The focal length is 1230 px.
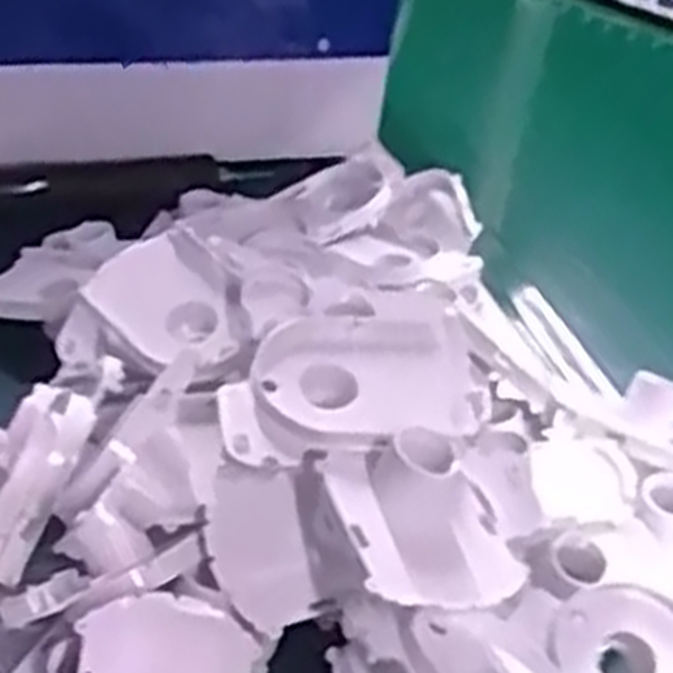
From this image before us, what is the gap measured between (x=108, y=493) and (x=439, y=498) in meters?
0.124

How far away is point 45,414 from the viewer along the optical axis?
19.26 inches

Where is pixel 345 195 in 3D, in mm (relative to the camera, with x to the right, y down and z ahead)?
(5, -89, 786)

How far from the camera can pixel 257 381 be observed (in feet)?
1.599

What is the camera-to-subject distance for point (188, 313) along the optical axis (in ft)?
1.831

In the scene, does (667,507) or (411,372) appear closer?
(411,372)

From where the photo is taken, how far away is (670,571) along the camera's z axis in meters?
0.574

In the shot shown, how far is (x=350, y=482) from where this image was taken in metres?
0.468

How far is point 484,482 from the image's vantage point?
19.76 inches

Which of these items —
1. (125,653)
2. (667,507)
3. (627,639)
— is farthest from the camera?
(667,507)

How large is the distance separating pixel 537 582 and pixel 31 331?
30.0 centimetres

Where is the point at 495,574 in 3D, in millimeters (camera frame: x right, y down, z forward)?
(58, 87, 458)

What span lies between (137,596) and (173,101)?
398 mm

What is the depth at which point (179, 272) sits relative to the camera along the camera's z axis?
566 mm

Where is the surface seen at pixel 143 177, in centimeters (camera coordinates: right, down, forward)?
(-12.2, -10.0, 77.3)

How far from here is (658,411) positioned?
2.016 feet

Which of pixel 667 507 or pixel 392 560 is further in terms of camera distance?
pixel 667 507

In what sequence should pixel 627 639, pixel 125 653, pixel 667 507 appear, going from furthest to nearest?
pixel 667 507, pixel 627 639, pixel 125 653

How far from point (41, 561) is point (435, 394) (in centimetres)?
17.6

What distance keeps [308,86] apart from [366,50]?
43mm

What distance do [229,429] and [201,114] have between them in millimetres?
363

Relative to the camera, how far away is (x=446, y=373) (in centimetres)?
51.6

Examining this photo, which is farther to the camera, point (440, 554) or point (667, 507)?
point (667, 507)
